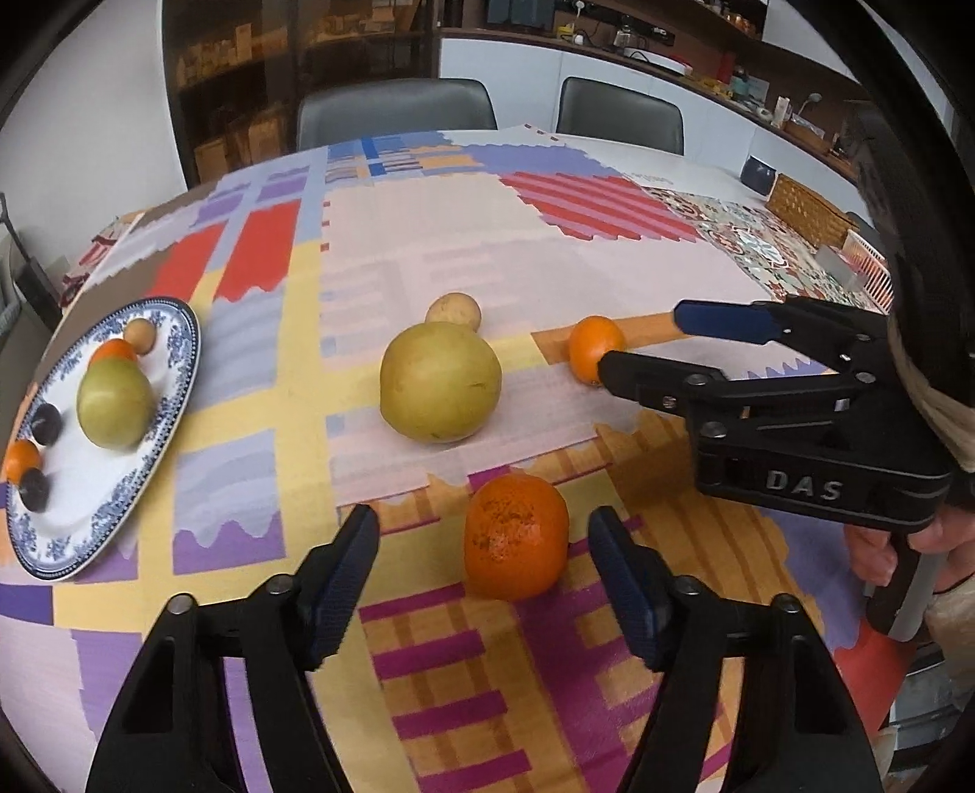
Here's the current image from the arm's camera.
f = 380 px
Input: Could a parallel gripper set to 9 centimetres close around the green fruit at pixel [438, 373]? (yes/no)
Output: yes
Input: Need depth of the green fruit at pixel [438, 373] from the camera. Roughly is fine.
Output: About 13 centimetres.
